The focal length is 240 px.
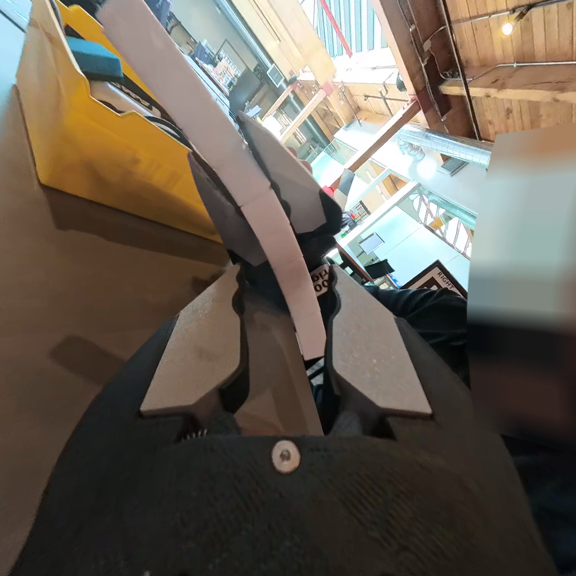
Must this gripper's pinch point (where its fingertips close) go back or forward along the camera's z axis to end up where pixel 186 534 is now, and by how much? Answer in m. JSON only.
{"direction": "back", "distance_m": 0.112}

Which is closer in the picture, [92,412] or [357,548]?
[357,548]

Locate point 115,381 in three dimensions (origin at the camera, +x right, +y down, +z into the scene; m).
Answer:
(-0.049, 0.027, 0.069)

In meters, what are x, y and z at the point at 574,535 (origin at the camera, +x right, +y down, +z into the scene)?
(0.259, 0.224, 0.219)

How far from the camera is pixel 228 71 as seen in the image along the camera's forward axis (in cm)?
496.7

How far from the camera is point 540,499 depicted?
0.241 meters

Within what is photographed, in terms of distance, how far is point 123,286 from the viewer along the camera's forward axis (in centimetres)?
20.6

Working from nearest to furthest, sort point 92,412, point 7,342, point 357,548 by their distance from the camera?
point 357,548 < point 92,412 < point 7,342

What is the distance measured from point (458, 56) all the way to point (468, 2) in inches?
25.26

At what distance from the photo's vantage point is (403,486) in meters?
0.046

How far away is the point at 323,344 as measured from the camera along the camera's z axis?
13.6 centimetres

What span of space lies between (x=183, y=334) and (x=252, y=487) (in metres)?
0.053

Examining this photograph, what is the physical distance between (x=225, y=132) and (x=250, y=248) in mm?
73

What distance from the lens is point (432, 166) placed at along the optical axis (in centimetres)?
468.9

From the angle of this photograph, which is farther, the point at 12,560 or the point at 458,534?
the point at 12,560

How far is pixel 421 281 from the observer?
1.110m

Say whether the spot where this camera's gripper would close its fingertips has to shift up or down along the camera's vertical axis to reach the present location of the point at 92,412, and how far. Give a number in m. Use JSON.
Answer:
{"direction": "down", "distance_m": 0.046}

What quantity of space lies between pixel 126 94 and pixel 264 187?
0.330 meters

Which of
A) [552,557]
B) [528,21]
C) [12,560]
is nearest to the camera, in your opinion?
[12,560]

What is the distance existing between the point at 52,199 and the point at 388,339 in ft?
0.936

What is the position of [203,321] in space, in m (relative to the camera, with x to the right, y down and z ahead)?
(-0.031, 0.013, 0.090)

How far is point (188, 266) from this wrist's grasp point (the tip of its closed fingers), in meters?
0.186

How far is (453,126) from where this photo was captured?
4.162 meters

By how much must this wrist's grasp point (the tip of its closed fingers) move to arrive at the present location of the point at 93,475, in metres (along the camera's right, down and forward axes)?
(-0.040, 0.054, -0.102)

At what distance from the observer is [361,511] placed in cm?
4.3

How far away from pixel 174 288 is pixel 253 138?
0.189m

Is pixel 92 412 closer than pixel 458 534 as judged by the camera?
No
